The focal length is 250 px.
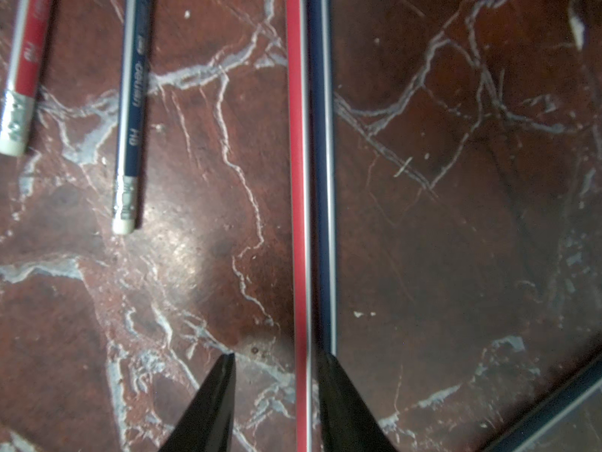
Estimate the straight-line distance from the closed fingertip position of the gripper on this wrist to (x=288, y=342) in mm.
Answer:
15

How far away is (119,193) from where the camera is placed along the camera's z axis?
82mm

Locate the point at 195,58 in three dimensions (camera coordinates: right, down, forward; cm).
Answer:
(-3.7, -5.4, 8.4)

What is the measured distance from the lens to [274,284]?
104mm

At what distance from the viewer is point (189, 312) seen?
10.0 cm

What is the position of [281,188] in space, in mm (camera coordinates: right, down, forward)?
(-8, -13, 97)

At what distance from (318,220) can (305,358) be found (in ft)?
0.18

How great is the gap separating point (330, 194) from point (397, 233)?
0.04 m

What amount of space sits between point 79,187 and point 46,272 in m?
0.03

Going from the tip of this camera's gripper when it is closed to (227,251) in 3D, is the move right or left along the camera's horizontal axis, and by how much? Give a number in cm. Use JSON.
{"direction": "left", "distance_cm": 2.0}

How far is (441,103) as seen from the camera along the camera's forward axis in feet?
0.34

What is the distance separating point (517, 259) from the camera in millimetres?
121

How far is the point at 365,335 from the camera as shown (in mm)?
116

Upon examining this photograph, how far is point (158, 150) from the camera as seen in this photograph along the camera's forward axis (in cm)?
8.7

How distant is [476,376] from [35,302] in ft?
0.64

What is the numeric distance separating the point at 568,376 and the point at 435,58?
0.15 metres

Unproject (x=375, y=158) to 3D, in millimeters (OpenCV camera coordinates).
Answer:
(28, -24, 102)

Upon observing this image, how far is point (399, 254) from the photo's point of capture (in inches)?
4.37

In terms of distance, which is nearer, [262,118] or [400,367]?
[262,118]

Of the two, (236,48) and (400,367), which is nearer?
(236,48)

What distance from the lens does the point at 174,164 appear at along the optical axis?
8.9cm

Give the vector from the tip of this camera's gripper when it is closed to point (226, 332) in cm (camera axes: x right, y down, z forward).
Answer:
(-2.2, -0.8, 0.9)

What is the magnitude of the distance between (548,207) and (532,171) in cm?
1.8

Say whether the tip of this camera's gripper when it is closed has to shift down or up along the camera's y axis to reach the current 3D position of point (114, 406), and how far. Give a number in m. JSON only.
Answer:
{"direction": "down", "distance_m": 0.023}
